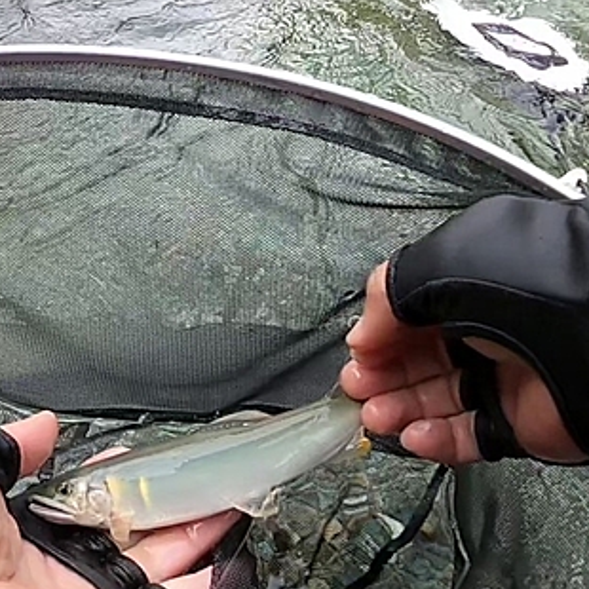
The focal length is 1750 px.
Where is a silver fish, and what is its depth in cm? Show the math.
Pixel: (202, 472)
Endpoints: (31, 510), (361, 426)
Size in pixels = √((361 − 31)² + (510 − 426)²) = 341 px
Actual size ≈ 13.9 cm
Distance = focal length × actual size ÷ size in pixels = 1750 × 13.9 ÷ 341 = 71.3 cm
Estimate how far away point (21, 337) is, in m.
0.831
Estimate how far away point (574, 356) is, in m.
0.588
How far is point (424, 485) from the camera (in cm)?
78.6
